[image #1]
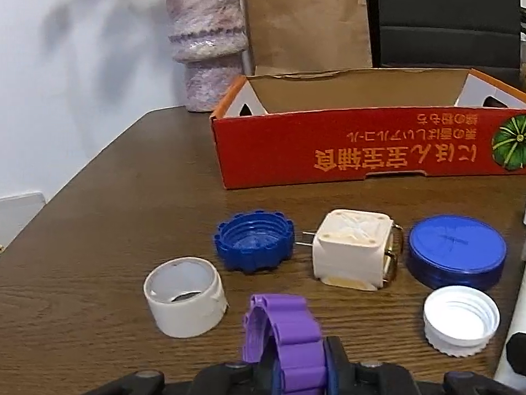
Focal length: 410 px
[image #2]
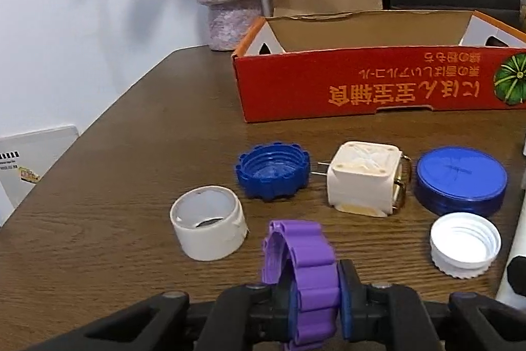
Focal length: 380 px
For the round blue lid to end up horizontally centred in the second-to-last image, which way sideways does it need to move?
Left.

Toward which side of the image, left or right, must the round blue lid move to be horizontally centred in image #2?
Left.

